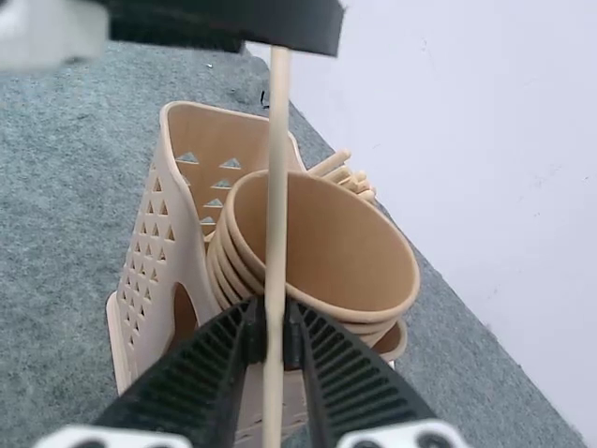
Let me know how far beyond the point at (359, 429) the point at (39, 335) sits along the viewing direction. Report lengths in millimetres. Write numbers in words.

two hundred twenty-one millimetres

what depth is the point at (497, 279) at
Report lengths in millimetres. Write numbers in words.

five hundred eighty-one millimetres

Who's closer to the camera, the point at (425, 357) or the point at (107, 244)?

the point at (107, 244)

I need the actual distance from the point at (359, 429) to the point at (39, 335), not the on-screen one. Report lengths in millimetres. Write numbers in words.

two hundred ninety-eight millimetres

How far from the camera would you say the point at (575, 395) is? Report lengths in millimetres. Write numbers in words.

five hundred twenty-four millimetres

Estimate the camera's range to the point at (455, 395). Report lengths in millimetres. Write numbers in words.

four hundred ninety-one millimetres

